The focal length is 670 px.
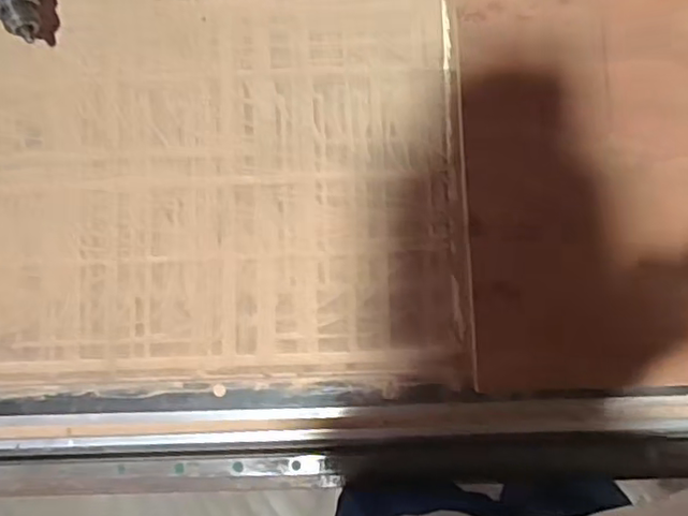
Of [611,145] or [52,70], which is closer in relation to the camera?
[611,145]

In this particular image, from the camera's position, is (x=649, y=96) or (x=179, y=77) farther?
(x=179, y=77)

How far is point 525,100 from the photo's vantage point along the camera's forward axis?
0.562 metres

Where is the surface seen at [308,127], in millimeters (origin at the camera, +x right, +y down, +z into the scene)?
(-30, -120, 602)

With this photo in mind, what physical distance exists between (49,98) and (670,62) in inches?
21.57

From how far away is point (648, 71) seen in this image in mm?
547

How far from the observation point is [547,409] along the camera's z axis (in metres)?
0.605

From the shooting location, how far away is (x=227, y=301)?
0.600 meters

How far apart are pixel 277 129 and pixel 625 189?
310mm

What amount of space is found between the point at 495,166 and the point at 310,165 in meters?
0.164

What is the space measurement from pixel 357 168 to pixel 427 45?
13.0cm

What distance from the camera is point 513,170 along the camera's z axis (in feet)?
1.847

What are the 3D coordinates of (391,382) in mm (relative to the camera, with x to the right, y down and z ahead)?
(44, 109, 598)

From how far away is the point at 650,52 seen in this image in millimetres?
546

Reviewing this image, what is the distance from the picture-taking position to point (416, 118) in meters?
0.596

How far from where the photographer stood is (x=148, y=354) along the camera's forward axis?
606 mm

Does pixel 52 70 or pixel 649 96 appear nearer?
pixel 649 96

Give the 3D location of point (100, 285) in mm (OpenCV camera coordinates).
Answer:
(-213, 23, 605)

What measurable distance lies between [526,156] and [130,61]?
1.198 feet

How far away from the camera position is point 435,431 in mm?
634

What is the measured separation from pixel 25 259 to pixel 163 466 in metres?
0.249
